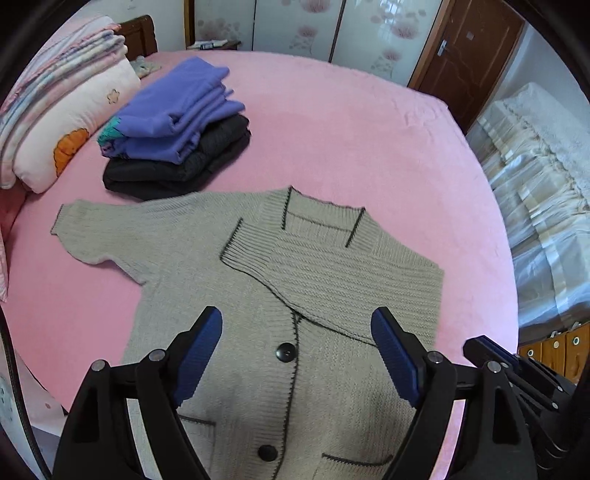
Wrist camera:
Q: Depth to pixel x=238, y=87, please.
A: Around 69.5 centimeters
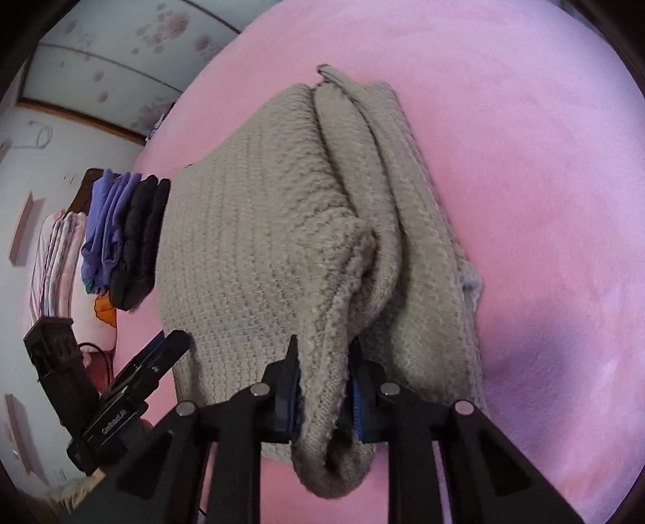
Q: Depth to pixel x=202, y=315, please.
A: Around 17.1 centimeters
